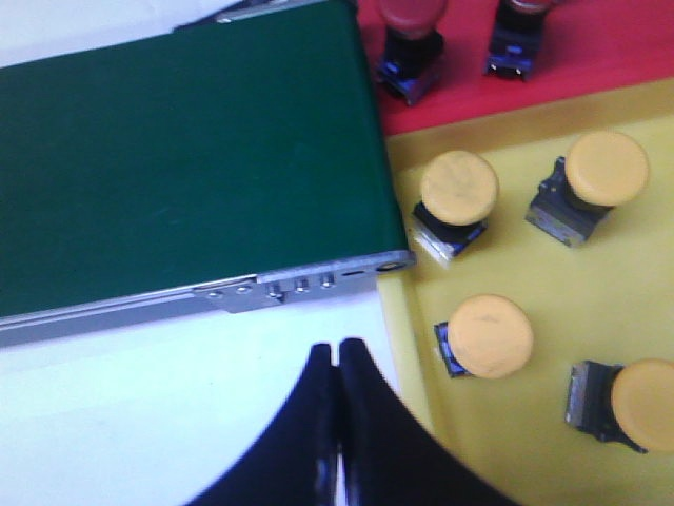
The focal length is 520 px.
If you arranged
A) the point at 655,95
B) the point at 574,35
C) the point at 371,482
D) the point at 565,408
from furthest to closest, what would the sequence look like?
the point at 574,35, the point at 655,95, the point at 565,408, the point at 371,482

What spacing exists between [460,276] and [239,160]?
0.150 m

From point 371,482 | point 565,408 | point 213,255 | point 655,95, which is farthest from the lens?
point 655,95

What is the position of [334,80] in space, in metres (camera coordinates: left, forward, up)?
(0.000, 0.286, 0.088)

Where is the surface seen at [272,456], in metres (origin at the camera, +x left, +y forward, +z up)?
(0.008, 0.072, -0.030)

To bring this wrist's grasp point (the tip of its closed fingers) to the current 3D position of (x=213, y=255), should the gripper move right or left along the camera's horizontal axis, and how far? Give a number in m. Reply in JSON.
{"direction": "left", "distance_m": 0.064}

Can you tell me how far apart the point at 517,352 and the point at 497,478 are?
3.84 inches

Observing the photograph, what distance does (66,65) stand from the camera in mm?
302

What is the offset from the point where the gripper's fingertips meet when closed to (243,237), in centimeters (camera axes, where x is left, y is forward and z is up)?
(4.9, 14.9, 3.4)

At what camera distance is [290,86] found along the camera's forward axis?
28.7cm

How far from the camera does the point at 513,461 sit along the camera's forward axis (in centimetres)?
28.9

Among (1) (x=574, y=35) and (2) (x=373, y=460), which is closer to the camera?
(2) (x=373, y=460)

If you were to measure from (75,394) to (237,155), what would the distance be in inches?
7.19

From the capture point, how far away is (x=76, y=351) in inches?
13.01

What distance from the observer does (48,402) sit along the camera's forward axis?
0.323 meters

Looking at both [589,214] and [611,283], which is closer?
[589,214]

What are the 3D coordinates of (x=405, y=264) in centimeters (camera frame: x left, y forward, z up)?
(-3.7, 26.6, -1.2)

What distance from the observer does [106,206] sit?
277 millimetres

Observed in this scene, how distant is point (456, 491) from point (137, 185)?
255 mm

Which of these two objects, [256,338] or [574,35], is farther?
[574,35]

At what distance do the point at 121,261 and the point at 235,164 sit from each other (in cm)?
7.7

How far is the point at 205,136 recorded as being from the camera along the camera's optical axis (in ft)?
0.931

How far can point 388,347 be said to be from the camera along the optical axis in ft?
1.031

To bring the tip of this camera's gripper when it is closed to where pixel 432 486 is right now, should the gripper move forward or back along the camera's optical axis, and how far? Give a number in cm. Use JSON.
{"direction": "back", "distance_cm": 5.3}

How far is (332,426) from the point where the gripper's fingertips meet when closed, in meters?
0.035

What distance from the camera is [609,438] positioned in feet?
0.871

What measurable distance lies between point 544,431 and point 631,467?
0.154 feet
